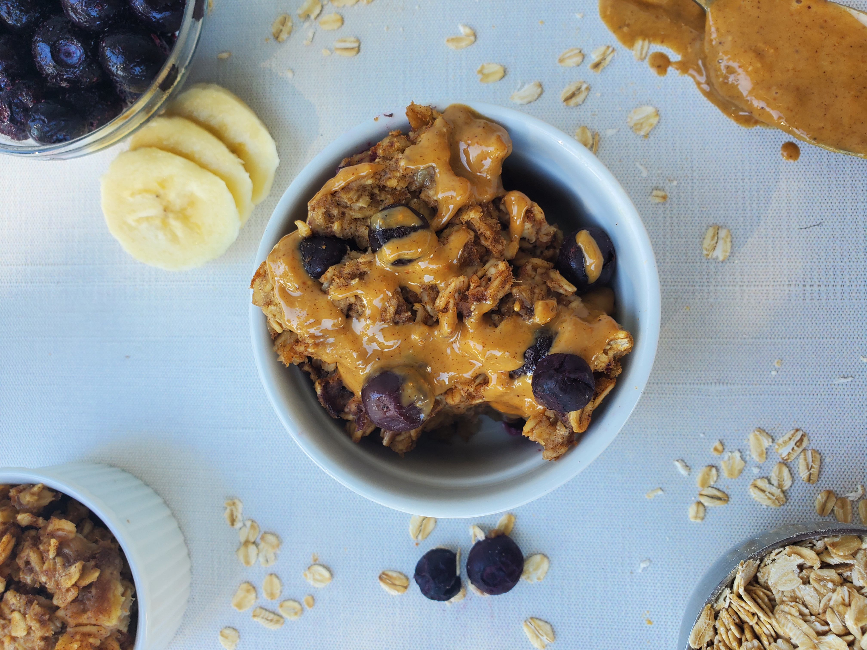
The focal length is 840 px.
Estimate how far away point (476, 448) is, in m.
0.19
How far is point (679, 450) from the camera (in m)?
0.21
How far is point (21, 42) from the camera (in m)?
0.20
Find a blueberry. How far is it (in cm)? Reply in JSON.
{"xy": [65, 55], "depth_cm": 19.2}
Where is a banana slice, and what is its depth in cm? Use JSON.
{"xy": [167, 209], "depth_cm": 20.6}
